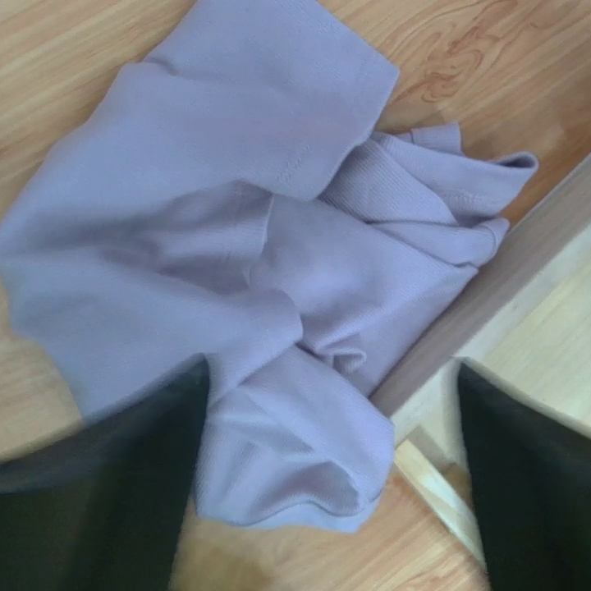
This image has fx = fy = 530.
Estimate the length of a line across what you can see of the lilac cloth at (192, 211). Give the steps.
Physical span ≈ 18.6 cm
Edge pixels: (77, 129), (397, 358)
Apparent span = √((397 - 77)² + (358 - 129)²) = 393 px
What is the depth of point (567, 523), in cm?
7.1
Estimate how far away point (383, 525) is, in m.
0.350
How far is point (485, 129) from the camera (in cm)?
31.6
